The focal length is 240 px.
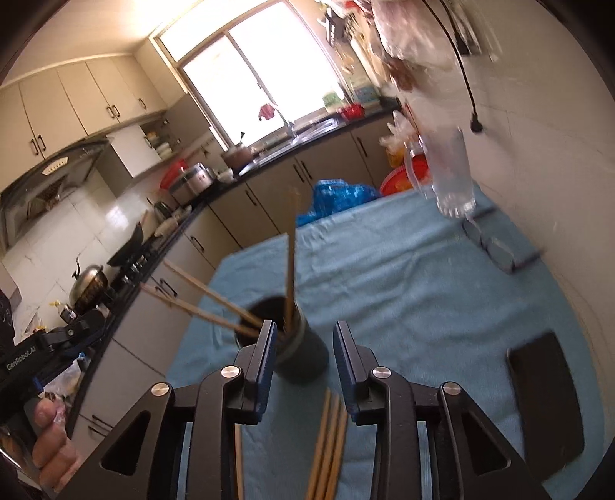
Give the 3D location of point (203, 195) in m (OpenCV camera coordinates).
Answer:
(-0.736, -0.519, 1.585)

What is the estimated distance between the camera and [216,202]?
5.158 ft

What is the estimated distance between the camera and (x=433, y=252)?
0.33 metres

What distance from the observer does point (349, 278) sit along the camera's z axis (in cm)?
38.7

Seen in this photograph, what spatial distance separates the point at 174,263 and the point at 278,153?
0.92 m

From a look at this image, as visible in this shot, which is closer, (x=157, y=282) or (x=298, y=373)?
(x=298, y=373)

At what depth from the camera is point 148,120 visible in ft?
4.66

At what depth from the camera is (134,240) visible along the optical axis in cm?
111.8

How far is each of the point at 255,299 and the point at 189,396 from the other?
1.347ft

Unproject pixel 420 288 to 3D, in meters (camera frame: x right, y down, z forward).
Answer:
(0.164, 0.032, 0.301)

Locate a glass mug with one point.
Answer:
[450, 173]

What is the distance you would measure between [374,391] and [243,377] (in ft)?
0.15

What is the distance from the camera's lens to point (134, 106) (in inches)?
46.25

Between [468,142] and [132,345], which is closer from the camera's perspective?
[468,142]

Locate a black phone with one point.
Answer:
(546, 392)

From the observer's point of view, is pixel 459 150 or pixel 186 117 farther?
pixel 186 117

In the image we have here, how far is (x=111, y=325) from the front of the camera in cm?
75.4

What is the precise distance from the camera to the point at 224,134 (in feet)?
5.87

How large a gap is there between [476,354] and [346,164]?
1.32 metres
